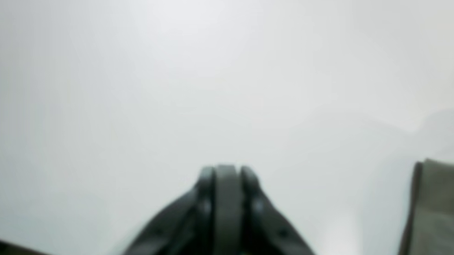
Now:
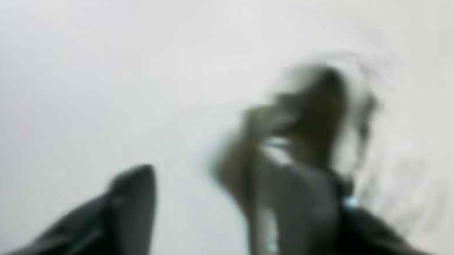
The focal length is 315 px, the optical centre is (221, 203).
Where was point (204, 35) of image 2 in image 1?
[403, 93]
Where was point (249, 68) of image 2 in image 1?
[436, 128]
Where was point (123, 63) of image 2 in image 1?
[328, 111]
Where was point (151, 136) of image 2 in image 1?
[332, 178]
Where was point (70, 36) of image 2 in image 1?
[295, 85]
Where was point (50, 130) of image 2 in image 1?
[259, 160]
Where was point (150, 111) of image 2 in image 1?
[338, 156]
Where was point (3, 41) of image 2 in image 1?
[248, 84]
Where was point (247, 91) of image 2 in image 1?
[427, 150]
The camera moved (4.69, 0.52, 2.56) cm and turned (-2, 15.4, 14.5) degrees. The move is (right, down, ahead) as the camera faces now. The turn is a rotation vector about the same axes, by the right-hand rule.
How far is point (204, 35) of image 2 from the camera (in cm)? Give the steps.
Match in image 1: (403, 93)
Lens distortion: small
With the camera's turn undone = (403, 93) rotated by (2, -15.4, -14.5) degrees = (275, 63)
Parallax in x = 275 - 204 = 71 px
Pixels from centre = 275 - 221 = 54 px
Depth = (focal length * move right - pixels from centre * move ahead) / parallax = (315 * 4.69 - 54 * 2.56) / 71 = (1477.35 - 138.24) / 71 = 1339.11 / 71 = 18.9 cm
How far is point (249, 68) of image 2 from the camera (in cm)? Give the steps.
Match in image 1: (436, 128)
Lens distortion: small
With the camera's turn undone = (436, 128) rotated by (2, -15.4, -14.5) degrees = (308, 90)
Parallax in x = 308 - 249 = 59 px
Pixels from centre = 308 - 221 = 87 px
Depth = (focal length * move right - pixels from centre * move ahead) / parallax = (315 * 4.69 - 87 * 2.56) / 59 = (1477.35 - 222.72) / 59 = 1254.63 / 59 = 21.3 cm
